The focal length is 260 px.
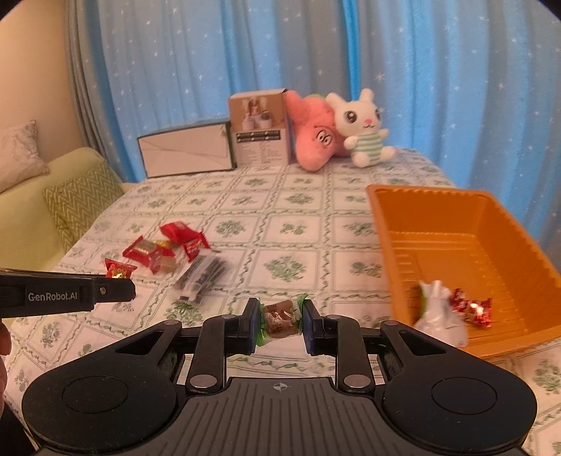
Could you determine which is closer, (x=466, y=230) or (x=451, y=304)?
(x=451, y=304)

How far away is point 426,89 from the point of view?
61.5 centimetres

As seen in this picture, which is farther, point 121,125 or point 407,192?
point 121,125

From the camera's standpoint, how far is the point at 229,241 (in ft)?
1.28

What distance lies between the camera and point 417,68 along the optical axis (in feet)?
1.89

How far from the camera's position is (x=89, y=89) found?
3.338ft

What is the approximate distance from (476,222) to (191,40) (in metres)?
1.06

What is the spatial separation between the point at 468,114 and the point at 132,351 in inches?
36.99

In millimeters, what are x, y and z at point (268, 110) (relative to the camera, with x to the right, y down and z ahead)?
(-25, -310, 561)

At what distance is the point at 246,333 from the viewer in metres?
0.09

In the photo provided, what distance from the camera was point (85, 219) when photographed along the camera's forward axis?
3.303ft

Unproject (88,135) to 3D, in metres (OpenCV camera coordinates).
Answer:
(-1.187, -0.675, 1.229)

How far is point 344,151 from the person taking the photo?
623 mm

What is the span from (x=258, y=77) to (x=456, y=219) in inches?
30.79

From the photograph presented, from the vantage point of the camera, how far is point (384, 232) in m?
0.26

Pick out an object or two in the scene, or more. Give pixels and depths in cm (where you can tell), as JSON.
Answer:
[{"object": "green-patterned tablecloth", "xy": [288, 218], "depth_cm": 42.3}, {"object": "clear green-ended wrapper", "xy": [281, 317]}, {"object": "ribbed orange plastic tray", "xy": [456, 225], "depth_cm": 33.8}]

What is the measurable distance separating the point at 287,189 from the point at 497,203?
0.38 meters

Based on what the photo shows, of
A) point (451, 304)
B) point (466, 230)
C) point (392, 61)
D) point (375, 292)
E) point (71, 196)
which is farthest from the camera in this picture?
point (71, 196)
